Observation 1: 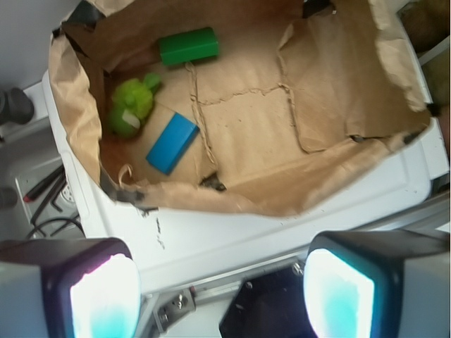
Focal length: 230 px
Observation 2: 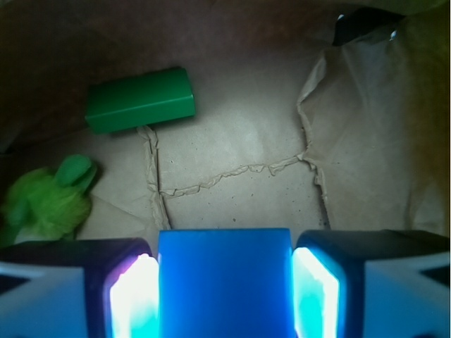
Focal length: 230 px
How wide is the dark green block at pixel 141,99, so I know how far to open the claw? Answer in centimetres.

3.2 cm

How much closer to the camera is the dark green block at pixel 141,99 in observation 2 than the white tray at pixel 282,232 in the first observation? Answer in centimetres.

13.5 cm

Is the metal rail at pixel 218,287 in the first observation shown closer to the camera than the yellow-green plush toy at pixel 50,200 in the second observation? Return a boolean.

false

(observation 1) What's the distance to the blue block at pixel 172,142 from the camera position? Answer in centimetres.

25.8 cm

